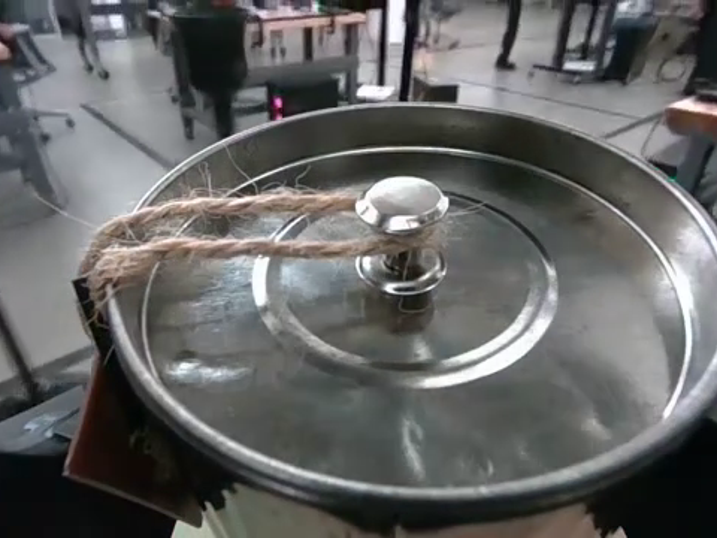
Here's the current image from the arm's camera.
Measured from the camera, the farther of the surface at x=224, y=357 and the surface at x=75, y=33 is the surface at x=75, y=33.
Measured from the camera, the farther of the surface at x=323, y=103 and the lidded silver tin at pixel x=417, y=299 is the surface at x=323, y=103.
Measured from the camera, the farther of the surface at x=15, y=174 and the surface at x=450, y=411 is the surface at x=15, y=174.
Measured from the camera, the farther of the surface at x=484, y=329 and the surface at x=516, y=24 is the surface at x=516, y=24.
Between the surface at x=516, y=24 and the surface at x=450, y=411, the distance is 5.85 meters.
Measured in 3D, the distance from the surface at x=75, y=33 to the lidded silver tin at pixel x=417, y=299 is 5.97 meters.
